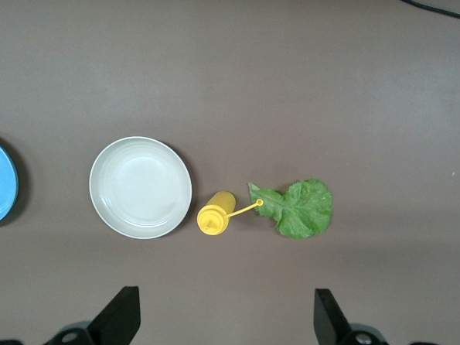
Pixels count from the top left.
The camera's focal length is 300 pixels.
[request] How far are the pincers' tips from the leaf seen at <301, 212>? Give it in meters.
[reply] about 0.423 meters
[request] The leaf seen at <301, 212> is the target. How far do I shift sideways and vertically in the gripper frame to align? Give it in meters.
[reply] right: 0.115 meters, down: 0.036 meters
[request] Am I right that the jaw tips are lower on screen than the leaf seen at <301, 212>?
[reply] yes
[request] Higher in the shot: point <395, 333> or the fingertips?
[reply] the fingertips
